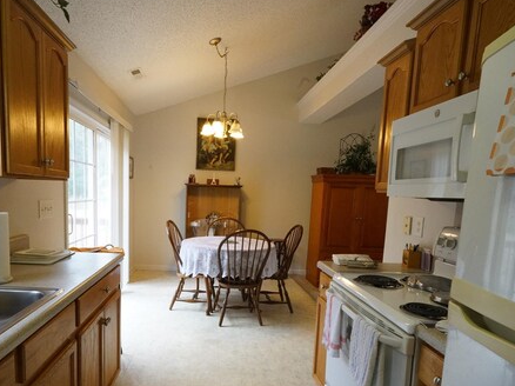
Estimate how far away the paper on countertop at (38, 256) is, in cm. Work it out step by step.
Endpoints: (10, 254), (71, 255)
True size ≈ 33.2 cm
Size in the image = √((71 - 10)² + (255 - 254)²) = 61 px
Focal length ≈ 340 px
Distance = focal length × true size / size in the image = 340 × 33.2 / 61 = 185.0 cm
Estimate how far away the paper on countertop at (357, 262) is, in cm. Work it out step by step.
Endpoints: (332, 260), (375, 262)
True size ≈ 25.8 cm
Size in the image = √((375 - 332)² + (262 - 260)²) = 43 px
Distance = focal length × true size / size in the image = 340 × 25.8 / 43 = 204.0 cm
